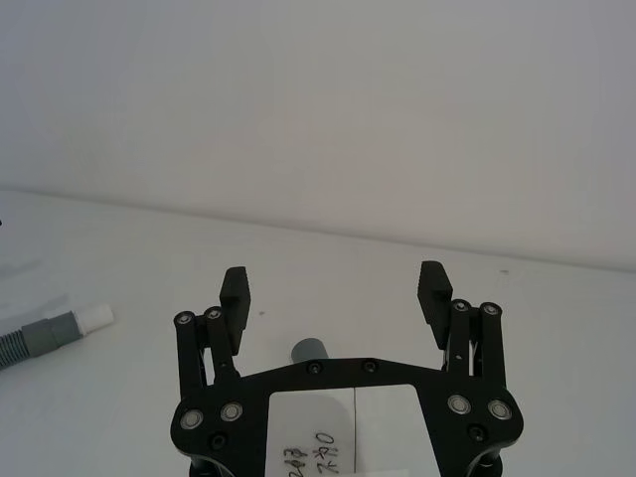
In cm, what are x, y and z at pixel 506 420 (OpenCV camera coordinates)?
(5.0, 4.8, 10.3)

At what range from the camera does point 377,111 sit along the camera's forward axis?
40.5 centimetres

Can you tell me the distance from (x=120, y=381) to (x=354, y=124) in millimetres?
322

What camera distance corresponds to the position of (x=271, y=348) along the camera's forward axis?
0.329 m

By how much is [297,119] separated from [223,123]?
88 millimetres

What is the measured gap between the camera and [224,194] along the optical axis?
49.4 cm

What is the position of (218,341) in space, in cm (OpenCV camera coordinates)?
(-3.6, 3.6, 13.7)

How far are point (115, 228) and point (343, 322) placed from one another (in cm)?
30.3

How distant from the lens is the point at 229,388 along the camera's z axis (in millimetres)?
113

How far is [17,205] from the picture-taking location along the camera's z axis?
1.645 feet

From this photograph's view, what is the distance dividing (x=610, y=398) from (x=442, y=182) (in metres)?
0.248

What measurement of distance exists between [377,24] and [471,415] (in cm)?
35.5

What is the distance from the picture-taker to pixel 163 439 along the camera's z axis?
260 mm

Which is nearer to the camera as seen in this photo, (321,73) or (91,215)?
(321,73)

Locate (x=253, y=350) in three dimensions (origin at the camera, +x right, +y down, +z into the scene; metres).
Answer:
(-0.055, 0.093, 0.326)

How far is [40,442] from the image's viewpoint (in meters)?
0.256

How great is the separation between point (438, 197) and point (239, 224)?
9.47 inches

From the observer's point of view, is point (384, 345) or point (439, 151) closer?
point (384, 345)

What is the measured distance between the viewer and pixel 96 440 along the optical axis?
0.258 metres

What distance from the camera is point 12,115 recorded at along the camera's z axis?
48.0 cm
